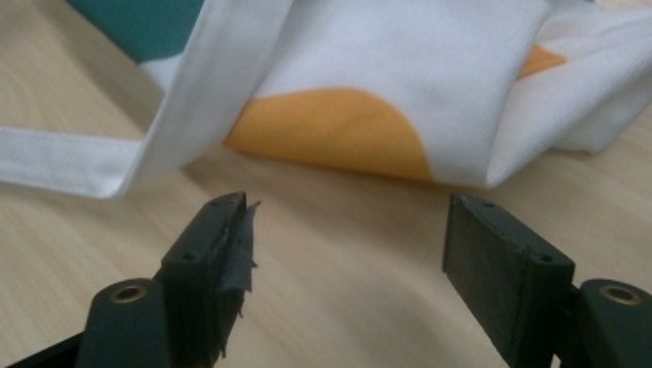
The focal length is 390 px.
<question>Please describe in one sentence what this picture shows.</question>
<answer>The picture shows the two dark jaws of a gripper, one with torn material along its inner edge, in front of a white fabric item with orange and green patches and a strap-like band, lying on a light wood-grain surface.</answer>
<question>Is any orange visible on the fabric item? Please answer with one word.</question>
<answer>Yes</answer>
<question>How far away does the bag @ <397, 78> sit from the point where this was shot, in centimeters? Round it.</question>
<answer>14</answer>
